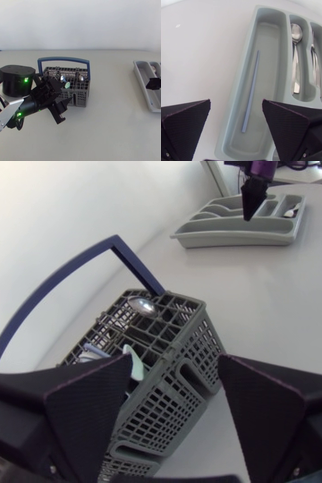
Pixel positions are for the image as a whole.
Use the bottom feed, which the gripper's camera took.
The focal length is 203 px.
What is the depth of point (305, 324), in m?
0.241
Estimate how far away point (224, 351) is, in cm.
23.3
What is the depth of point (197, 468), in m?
0.176
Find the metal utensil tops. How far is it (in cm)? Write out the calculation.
Location: (140, 303)
Edges: (128, 298), (155, 312)
Span in pixels = sqrt((155 - 128)**2 + (312 - 298)**2) = 30 px
Physical span ~ 3.2 cm
Distance = focal length * physical span / span in pixels = 203 * 3.2 / 30 = 21.7 cm
